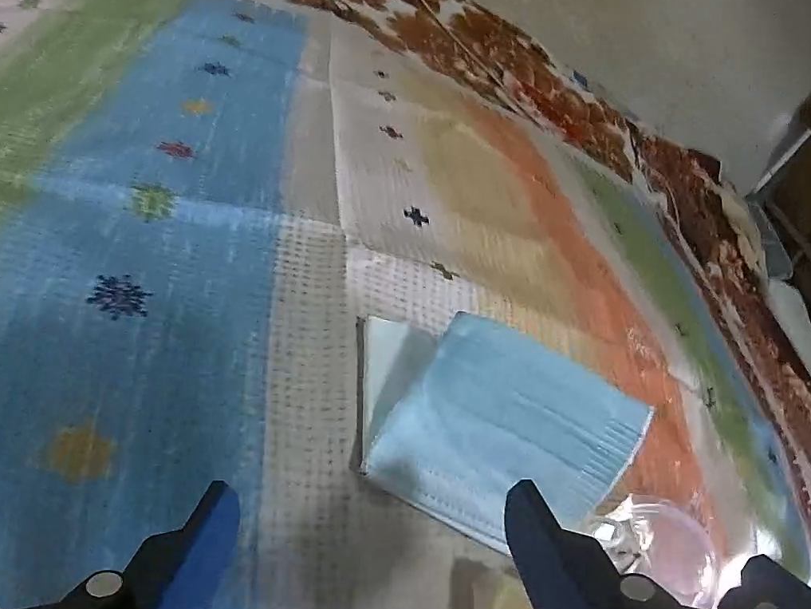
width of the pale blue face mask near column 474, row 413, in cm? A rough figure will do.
7 cm
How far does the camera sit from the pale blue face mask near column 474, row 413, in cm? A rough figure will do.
16 cm
